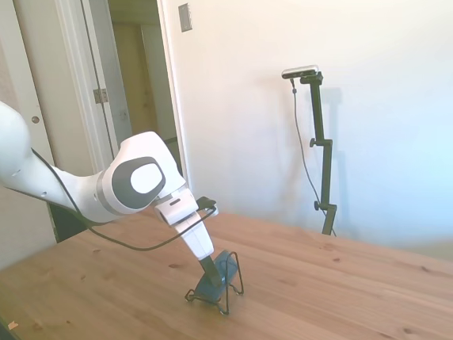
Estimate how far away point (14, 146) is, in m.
0.408
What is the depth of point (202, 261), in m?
0.614
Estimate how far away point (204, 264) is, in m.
0.617
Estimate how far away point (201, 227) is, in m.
0.555
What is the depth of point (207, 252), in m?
0.556
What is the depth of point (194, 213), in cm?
57.1
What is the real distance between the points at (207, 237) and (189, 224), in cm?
3.9
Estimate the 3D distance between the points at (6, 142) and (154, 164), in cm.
23.5
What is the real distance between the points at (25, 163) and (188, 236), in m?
0.285
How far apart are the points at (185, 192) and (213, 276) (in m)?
0.183
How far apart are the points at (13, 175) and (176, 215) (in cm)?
26.1
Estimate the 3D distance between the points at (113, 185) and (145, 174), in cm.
5.7
